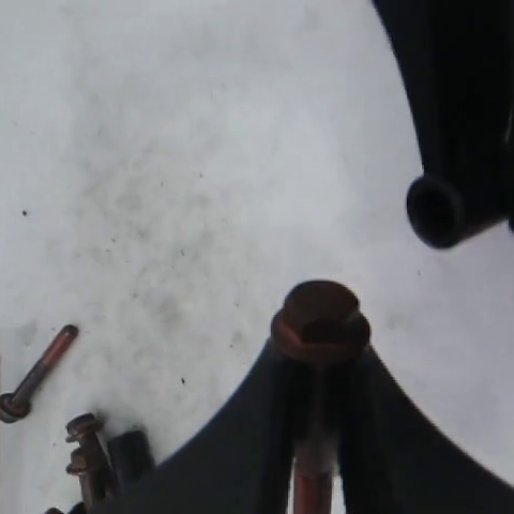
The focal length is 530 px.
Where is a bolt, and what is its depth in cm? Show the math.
Pixel: (13, 407)
Opposite edges: (0, 419), (75, 339)
Span in pixels = sqrt((75 - 0)**2 + (419 - 339)**2) = 110 px
Physical span ~ 6.6 cm
Depth = focal length * physical span / span in pixels = 530 * 6.6 / 110 = 31.8 cm
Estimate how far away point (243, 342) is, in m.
0.269
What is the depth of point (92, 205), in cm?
33.5
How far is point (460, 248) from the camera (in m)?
0.224
